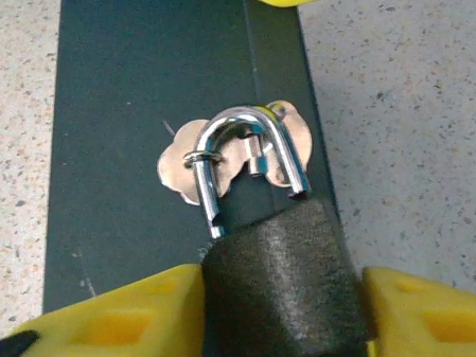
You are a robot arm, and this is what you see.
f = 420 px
Determine how far the end effector tips are from the black padlock located at 281,282.
-> 0.012 m.
The silver shackle located at 280,141: lateral and vertical shift needed to align the TCP?
A. left 0.001 m / down 0.027 m
B. left 0.001 m / up 0.027 m
-> B. left 0.001 m / up 0.027 m
Would the silver shackle located at 280,141 remain out ahead of the end effector after it moves 0.009 m forward?
A. No
B. Yes
-> B. Yes
